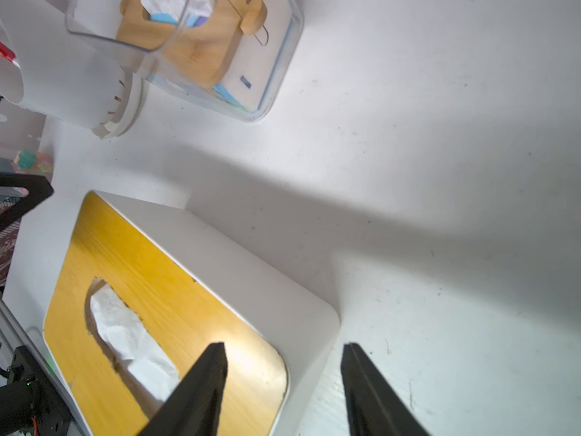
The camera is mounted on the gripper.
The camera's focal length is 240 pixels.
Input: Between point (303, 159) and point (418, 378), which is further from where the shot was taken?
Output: point (303, 159)
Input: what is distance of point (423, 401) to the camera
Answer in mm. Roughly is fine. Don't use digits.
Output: one hundred sixty-two millimetres
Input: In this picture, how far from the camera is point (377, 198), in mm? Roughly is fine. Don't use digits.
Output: one hundred eighty-six millimetres
